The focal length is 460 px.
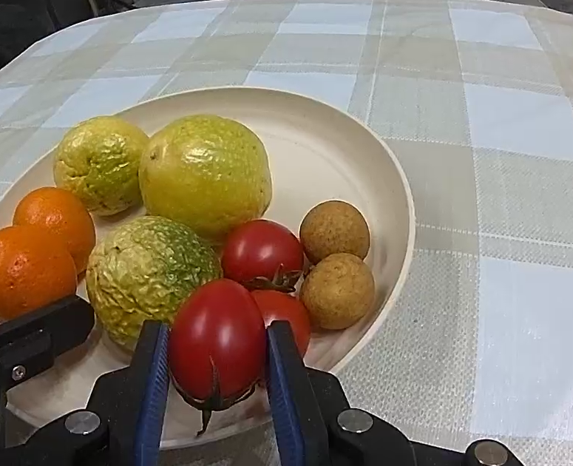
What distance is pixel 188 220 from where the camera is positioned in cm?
17.7

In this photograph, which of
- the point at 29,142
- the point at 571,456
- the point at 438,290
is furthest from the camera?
the point at 29,142

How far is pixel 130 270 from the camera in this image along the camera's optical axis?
0.485 ft

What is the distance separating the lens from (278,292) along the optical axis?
156 millimetres

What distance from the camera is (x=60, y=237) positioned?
6.62 inches

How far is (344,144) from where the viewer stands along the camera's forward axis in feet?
0.729

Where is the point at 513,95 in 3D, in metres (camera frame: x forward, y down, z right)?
(0.281, -0.093, 0.163)

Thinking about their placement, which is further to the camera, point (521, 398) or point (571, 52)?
point (571, 52)

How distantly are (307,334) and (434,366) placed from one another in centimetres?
5.2

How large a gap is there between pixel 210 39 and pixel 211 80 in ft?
0.287

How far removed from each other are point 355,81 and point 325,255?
0.176 meters

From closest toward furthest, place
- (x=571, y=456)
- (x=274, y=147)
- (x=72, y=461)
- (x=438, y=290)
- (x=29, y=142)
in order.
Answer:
(x=72, y=461) → (x=571, y=456) → (x=438, y=290) → (x=274, y=147) → (x=29, y=142)

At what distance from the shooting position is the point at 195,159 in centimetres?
17.7

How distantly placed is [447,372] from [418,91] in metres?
0.201

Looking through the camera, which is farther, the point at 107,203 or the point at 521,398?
the point at 107,203

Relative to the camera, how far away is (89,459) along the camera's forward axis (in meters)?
0.067

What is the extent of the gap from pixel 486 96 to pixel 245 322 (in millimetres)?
250

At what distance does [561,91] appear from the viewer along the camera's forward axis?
0.938 feet

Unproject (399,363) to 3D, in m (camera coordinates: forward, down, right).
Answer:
(0.160, 0.048, 0.043)

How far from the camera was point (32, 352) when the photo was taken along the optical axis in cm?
11.3

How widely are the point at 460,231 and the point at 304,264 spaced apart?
7.8 centimetres

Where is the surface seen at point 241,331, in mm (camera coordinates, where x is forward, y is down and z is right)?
(116, 26, -11)

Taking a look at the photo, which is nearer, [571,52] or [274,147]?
[274,147]
